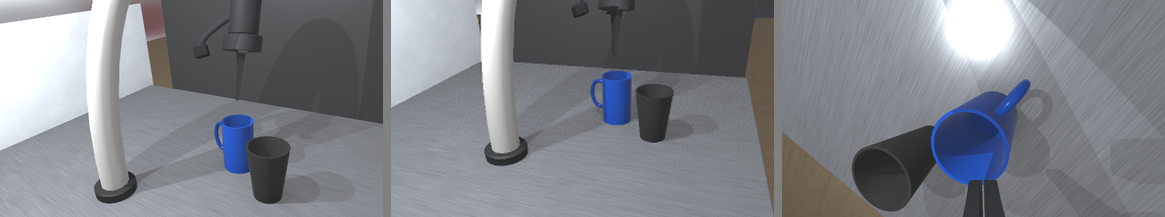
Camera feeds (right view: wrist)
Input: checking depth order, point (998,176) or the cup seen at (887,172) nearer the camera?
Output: point (998,176)
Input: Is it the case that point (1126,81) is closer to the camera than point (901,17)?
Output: yes
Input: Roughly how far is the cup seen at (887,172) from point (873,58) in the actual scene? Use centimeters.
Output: 18.4 centimetres
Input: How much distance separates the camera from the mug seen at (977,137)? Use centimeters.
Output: 24.9 centimetres
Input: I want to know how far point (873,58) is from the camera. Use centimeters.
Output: 29.7 centimetres
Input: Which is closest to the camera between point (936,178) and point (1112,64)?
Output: point (1112,64)
